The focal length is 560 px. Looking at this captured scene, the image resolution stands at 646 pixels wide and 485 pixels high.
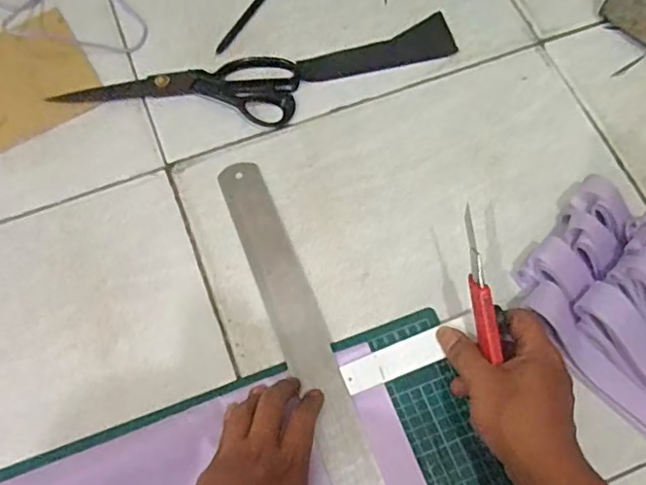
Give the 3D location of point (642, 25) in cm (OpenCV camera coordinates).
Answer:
(31.2, -20.8, 57.9)

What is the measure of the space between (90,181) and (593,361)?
473 millimetres

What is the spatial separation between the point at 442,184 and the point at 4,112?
0.434 meters

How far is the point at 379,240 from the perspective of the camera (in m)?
0.506

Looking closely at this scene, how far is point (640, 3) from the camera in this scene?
0.575 m

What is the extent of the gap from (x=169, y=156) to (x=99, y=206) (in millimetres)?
80

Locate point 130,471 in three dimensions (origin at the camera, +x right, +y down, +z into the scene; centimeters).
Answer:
(-14.4, 17.2, 40.1)

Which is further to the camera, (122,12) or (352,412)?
(122,12)

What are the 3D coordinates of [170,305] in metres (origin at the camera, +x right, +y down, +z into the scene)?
(-0.131, 0.055, 0.475)

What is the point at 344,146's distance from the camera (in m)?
0.553

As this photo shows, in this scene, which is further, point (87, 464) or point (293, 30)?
point (293, 30)

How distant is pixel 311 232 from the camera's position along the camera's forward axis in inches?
19.93

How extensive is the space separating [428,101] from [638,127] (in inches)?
7.89

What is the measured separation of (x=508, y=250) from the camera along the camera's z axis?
19.69 inches

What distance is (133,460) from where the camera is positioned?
40.5 centimetres

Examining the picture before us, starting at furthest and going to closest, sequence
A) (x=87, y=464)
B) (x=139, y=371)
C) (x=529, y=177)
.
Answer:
(x=529, y=177), (x=139, y=371), (x=87, y=464)

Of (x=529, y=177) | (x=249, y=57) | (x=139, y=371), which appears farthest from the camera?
(x=249, y=57)

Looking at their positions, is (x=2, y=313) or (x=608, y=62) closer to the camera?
(x=2, y=313)

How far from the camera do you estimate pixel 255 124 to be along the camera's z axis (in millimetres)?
560

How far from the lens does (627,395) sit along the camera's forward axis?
434 mm

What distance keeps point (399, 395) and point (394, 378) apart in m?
0.017

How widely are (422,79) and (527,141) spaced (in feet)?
0.398

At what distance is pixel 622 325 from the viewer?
1.441 feet
